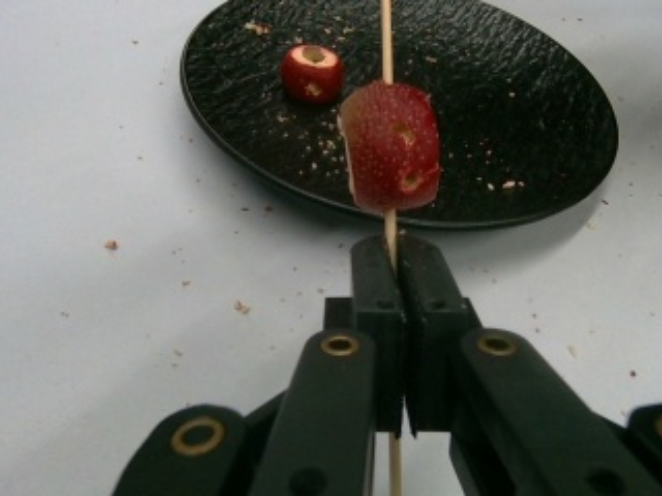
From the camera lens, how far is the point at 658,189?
21.6cm

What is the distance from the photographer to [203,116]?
17.8 cm

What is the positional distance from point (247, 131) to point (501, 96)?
13.9 centimetres

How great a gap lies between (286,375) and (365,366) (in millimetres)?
79

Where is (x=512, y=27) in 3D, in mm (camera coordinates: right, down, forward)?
(109, -132, 264)

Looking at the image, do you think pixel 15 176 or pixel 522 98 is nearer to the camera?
pixel 15 176

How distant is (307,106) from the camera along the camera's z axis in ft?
0.694

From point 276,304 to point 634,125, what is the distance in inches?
9.19

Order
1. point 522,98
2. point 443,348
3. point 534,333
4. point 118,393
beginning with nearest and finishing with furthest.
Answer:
point 443,348
point 118,393
point 534,333
point 522,98

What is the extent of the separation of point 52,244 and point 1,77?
0.116 meters

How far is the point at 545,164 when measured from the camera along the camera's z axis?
7.61 inches

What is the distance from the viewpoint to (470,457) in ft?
0.228

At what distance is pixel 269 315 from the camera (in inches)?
6.00

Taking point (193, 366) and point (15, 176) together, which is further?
point (15, 176)

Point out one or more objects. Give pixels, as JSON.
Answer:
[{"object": "thin wooden skewer", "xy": [385, 40]}]

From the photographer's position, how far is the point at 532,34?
0.259 metres

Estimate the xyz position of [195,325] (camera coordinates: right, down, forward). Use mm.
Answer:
(-44, 25, 148)

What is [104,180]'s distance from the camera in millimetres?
183
